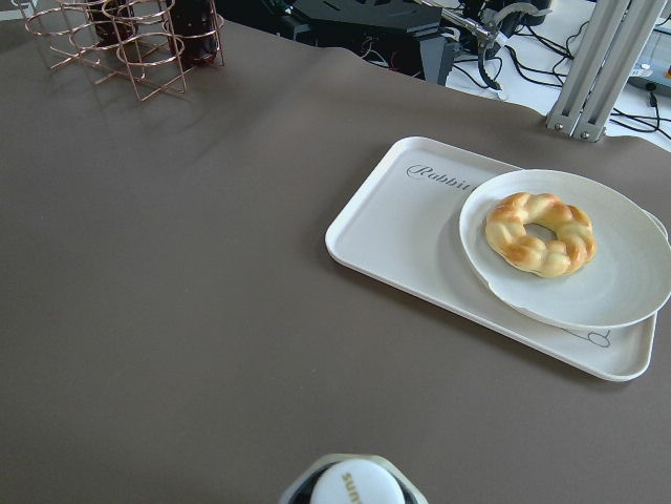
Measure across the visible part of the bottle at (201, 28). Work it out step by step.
True size ~ 5.8 cm
Endpoints: (177, 35), (216, 25)
Size in pixels = sqrt((216 - 177)**2 + (35 - 25)**2) = 40 px
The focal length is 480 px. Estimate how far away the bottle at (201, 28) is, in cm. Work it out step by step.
Distance from the camera = focal length * true size / size in pixels = 480 * 5.8 / 40 = 69.6 cm
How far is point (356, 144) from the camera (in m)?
0.60
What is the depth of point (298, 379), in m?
0.40
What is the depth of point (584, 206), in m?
0.52
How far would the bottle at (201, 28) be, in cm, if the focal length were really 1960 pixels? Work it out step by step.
Distance from the camera = focal length * true size / size in pixels = 1960 * 5.8 / 40 = 284.2 cm
